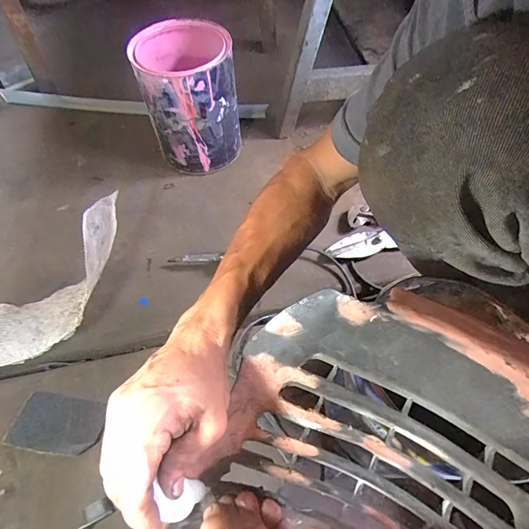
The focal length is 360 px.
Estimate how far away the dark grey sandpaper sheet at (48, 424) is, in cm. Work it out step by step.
Edges: (15, 417), (101, 434)
Physical size ≈ 11.6 cm
Size in the image = √((101 − 15)² + (434 − 417)²) = 88 px
Distance from the camera = focal length × physical size / size in the image = 360 × 11.6 / 88 = 47.5 cm
